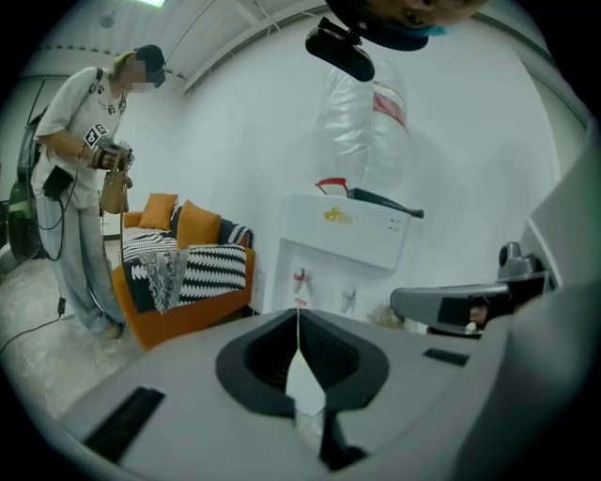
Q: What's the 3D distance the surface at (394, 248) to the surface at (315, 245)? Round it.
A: approximately 0.15 meters
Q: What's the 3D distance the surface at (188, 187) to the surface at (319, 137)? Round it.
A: approximately 1.60 meters
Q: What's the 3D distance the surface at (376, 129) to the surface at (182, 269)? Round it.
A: approximately 0.73 meters
